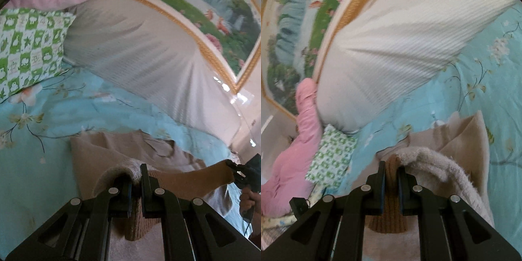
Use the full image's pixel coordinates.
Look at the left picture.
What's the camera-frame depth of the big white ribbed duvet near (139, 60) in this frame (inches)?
15.3 in
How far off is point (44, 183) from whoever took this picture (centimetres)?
13.8 cm
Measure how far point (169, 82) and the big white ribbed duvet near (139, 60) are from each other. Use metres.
0.157 m
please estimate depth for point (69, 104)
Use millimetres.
276 mm
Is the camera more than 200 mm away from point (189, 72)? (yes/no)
yes
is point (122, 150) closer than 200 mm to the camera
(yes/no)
no
